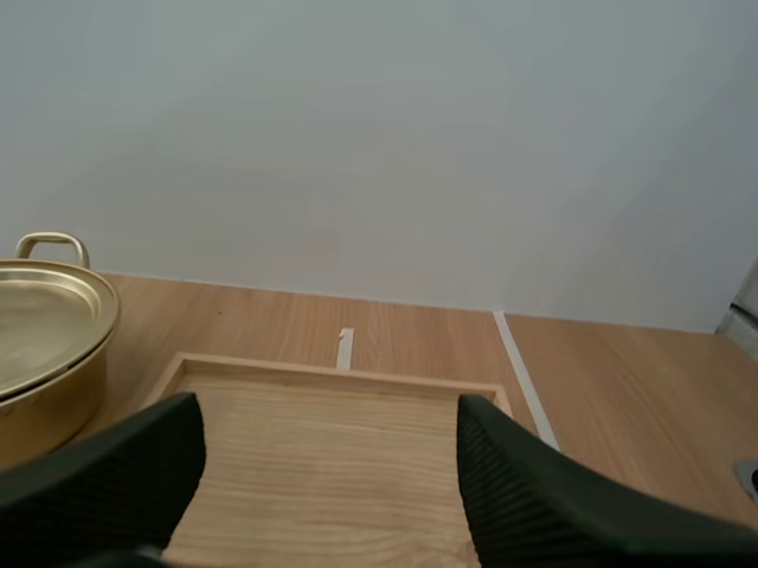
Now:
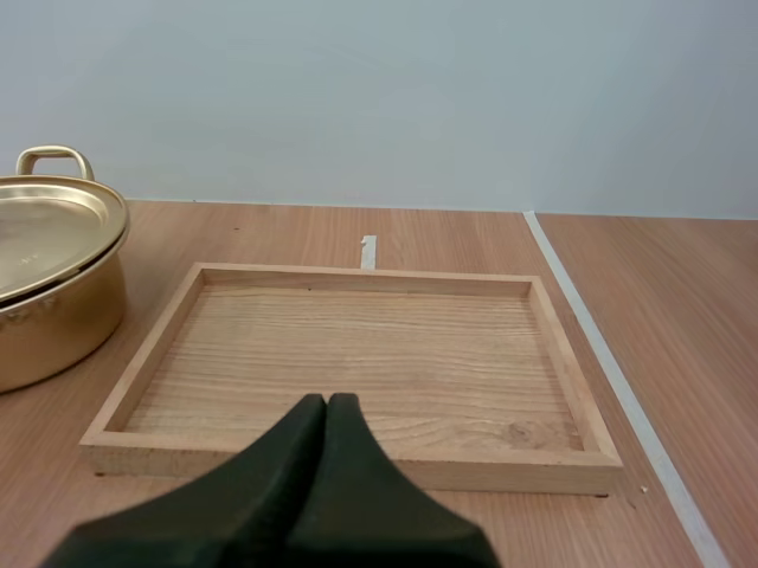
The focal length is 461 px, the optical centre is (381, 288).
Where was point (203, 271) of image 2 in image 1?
[184, 362]
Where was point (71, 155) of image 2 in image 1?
[70, 241]
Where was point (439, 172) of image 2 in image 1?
[417, 271]
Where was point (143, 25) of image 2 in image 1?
[154, 125]
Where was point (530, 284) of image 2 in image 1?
[494, 393]
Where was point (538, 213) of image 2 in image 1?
[507, 314]
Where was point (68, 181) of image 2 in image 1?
[63, 267]
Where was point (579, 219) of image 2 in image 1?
[545, 322]
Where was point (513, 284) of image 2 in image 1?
[479, 392]
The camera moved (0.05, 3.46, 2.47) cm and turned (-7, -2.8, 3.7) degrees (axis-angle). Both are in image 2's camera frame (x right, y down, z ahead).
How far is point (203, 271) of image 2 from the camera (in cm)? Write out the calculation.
Same point in image 1: (184, 362)
Lens distortion: small
Without the rotation = (184, 362) rotated by (7, 2.8, -3.7) degrees = (216, 316)
Disparity in y = 316 - 271 = 45 px
Pixels from centre = 316 - 288 = 28 px
Depth = (focal length × move down - pixels from centre × move ahead) / disparity = (461 × 3.46 - 28 × 2.47) / 45 = (1595.06 - 69.16) / 45 = 1525.9 / 45 = 33.9 cm
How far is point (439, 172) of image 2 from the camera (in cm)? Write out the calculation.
Same point in image 1: (417, 271)
Lens distortion: small
Without the rotation = (417, 271) rotated by (7, 2.8, -3.7) degrees = (437, 211)
Disparity in y = 211 - 172 = 39 px
Pixels from centre = 211 - 288 = -77 px
Depth = (focal length × move down - pixels from centre × move ahead) / disparity = (461 × 3.46 - (-77) × 2.47) / 39 = (1595.06 - (-190.19)) / 39 = 1785.25 / 39 = 45.8 cm
